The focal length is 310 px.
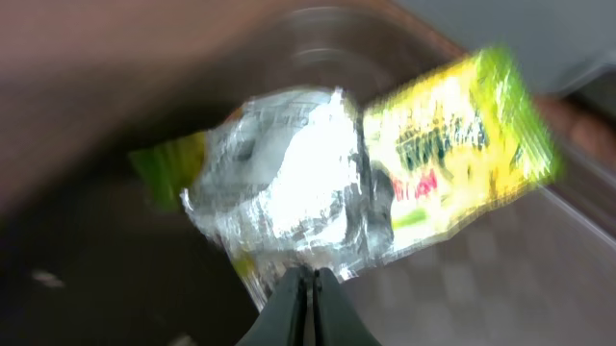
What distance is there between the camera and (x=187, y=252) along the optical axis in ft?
0.35

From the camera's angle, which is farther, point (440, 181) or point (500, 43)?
point (500, 43)

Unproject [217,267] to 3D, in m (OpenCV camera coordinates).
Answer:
(-0.032, 0.032, 0.107)

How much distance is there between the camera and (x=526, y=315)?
0.11 meters

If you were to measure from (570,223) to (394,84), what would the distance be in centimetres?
9.3

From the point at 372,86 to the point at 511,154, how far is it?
6.6cm

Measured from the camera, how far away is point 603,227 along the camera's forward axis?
0.13 metres

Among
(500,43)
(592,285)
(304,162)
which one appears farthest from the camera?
(500,43)

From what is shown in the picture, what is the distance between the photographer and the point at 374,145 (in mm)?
102

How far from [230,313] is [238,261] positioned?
21mm

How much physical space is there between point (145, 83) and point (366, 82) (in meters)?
0.10

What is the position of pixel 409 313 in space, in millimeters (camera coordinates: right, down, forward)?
(34, 49, 108)

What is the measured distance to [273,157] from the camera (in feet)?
0.31

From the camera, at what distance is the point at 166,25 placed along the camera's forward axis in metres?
0.15

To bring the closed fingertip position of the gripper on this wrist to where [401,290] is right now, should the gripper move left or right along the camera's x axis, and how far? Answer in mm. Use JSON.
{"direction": "right", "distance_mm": 33}

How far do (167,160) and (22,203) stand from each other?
5.5cm

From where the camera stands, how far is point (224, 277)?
0.349 feet

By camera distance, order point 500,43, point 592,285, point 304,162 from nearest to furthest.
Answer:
point 304,162, point 592,285, point 500,43

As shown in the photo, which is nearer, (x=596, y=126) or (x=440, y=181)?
(x=440, y=181)

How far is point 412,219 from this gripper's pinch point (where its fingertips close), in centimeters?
3.8

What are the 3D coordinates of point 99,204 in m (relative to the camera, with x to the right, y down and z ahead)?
(-0.075, 0.011, 0.110)

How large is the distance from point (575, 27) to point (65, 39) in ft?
0.71

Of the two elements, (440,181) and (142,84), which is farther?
(142,84)

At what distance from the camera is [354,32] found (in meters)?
0.15

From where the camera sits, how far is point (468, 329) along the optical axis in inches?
4.24

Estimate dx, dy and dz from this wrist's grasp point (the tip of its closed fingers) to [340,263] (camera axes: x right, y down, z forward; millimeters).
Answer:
(10, -6, 1)
